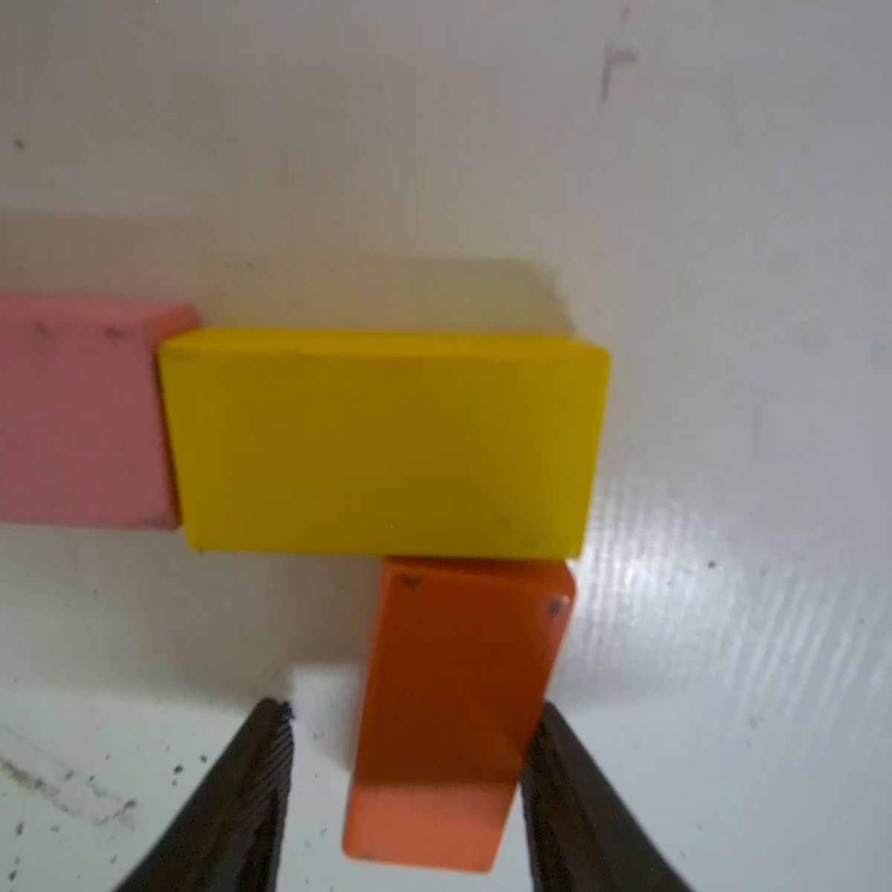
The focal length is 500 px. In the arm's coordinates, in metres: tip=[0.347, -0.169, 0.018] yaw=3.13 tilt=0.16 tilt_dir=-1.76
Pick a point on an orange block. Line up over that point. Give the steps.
Orange block: pixel (453, 696)
Going straight down, the gripper lands at: (407, 724)
Error right in the image ≈ 0.007 m
Error up in the image ≈ 0.017 m
Image right, in the arm's axes = (cos(yaw), sin(yaw)) = (cos(3.13), sin(3.13)) = (-1.000, 0.012)
Image up, in the arm's axes = (-sin(yaw), cos(yaw)) = (-0.012, -1.000)
Move = error right × image right + error up × image up = 0.007 × (-1.000, 0.012) + 0.017 × (-0.012, -1.000) = (-0.007, -0.017) m
Target = tip + move = (0.347, -0.169) + (-0.007, -0.017) = (0.340, -0.186) m
Length of the move = √((-0.007)² + (-0.017)²) = 0.018 m
Lined up already (within 0.02 m)? 0.018 < 0.02, so yes
